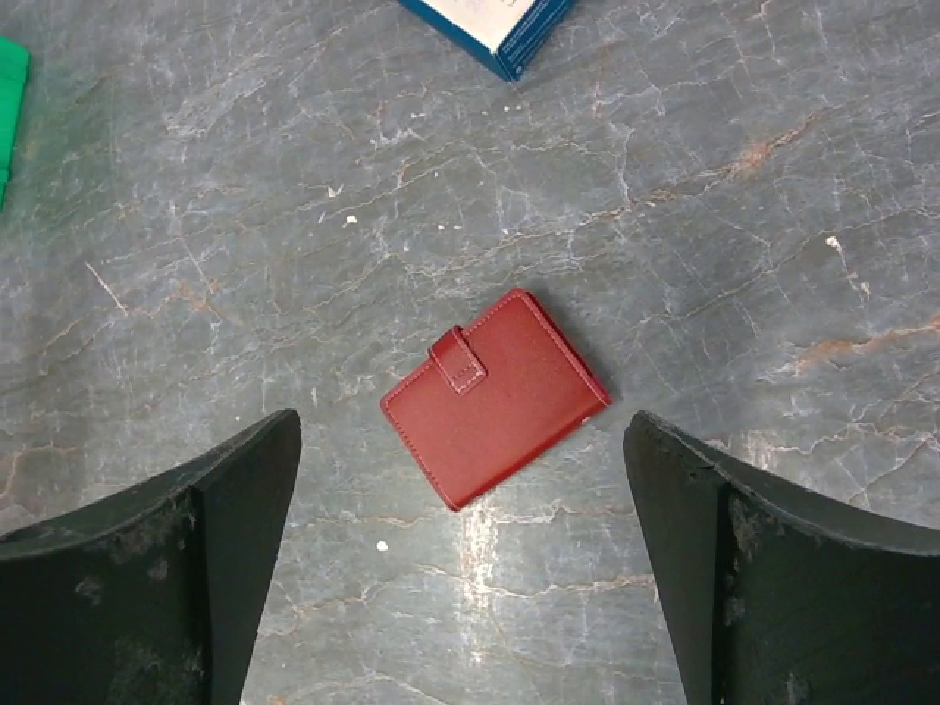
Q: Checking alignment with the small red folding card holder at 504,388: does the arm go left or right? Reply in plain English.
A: right
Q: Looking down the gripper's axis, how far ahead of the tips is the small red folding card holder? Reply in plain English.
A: Something like 96 millimetres.
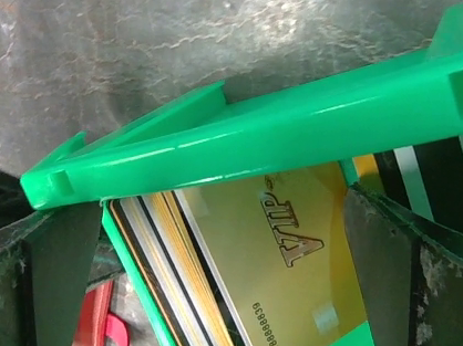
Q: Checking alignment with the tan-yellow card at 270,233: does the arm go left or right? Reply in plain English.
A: right
